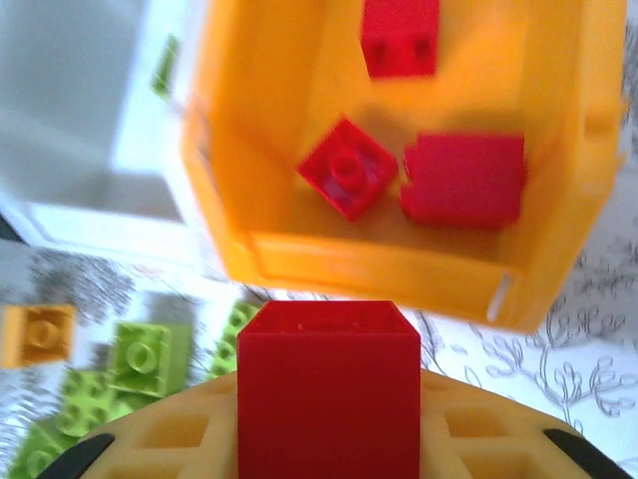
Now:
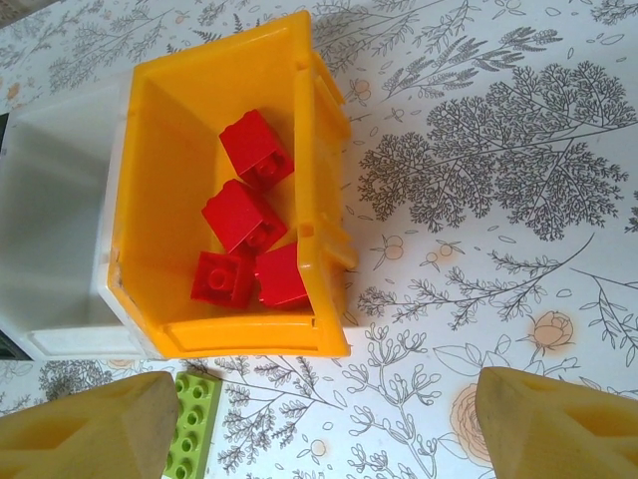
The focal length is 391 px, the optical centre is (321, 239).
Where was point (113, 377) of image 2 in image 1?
[132, 285]
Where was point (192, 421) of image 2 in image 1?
hidden
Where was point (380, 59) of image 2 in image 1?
out of view
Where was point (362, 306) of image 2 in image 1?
hidden
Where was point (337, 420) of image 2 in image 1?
hidden
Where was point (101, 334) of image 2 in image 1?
[137, 228]
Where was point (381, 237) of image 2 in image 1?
hidden
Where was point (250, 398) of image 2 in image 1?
hidden
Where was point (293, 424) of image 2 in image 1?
hidden
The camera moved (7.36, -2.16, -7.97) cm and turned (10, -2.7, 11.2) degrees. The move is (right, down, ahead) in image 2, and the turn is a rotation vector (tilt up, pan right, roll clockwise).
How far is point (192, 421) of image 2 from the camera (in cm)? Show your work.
In image 1: hidden, so can't triangulate
Depth ≈ 24.7 cm
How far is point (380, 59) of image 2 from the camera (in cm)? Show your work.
In image 1: out of view, so can't triangulate
Depth ≈ 27.3 cm
